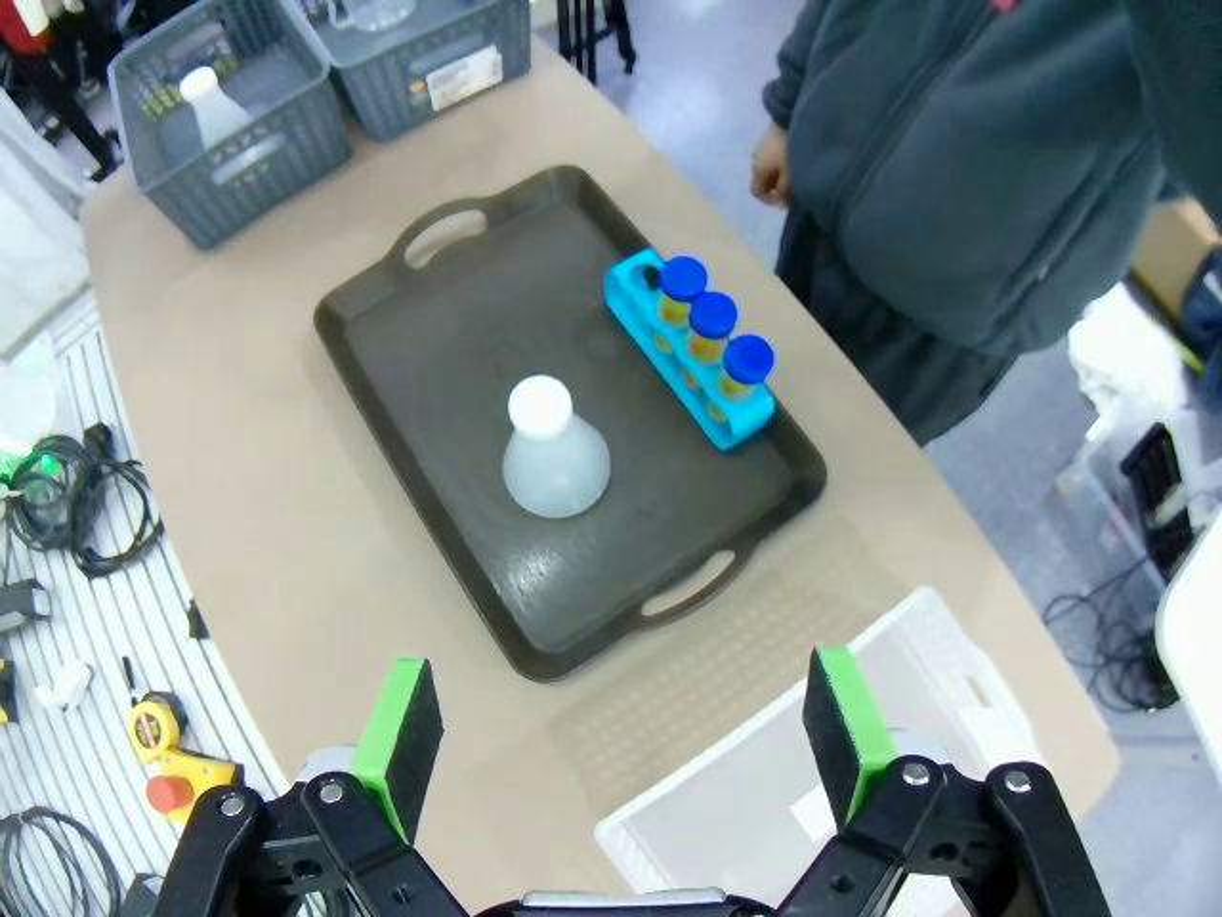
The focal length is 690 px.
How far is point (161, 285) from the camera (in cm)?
61.6
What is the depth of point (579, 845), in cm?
47.1
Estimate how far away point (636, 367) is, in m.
0.577
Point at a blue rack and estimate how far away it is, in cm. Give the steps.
Pixel: (728, 421)
Edge pixels: (617, 265), (754, 433)
Apparent size = √((754 − 617)² + (433 − 265)²) = 217 px
Real size ≈ 17.4 cm
Depth = focal length × real size / apparent size = 690 × 17.4 / 217 = 55.3 cm
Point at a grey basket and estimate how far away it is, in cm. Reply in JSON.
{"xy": [218, 190], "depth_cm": 56.7}
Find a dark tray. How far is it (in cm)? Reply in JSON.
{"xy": [430, 344], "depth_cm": 58.5}
